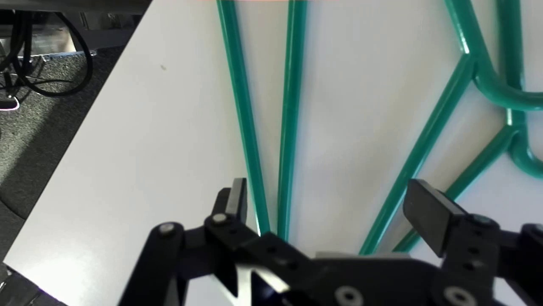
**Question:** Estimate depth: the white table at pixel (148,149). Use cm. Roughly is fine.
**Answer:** 20cm

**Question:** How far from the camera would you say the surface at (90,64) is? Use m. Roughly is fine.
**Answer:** 0.62m

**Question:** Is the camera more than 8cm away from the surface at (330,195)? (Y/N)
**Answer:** Y

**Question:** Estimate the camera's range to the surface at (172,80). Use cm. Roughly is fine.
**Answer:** 18cm

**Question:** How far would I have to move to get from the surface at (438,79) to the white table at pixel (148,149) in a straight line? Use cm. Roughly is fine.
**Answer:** 18cm

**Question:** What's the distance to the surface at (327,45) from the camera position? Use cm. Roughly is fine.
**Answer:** 15cm

